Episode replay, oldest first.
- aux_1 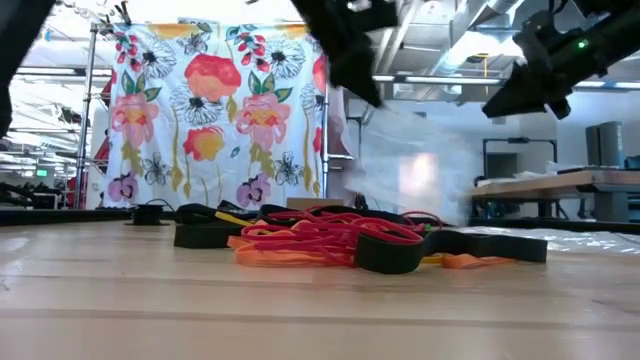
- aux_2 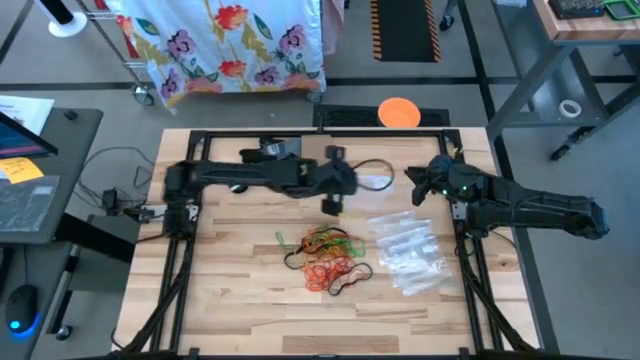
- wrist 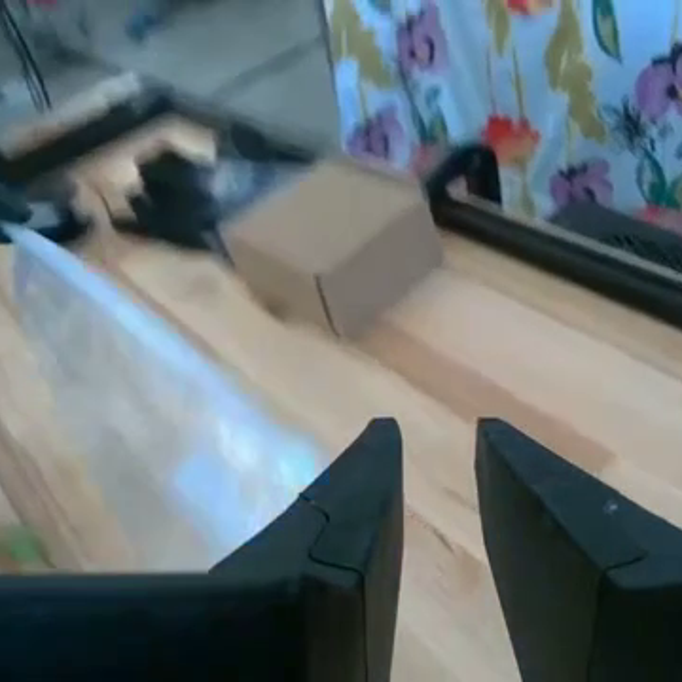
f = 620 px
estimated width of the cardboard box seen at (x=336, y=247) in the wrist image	14.2 cm
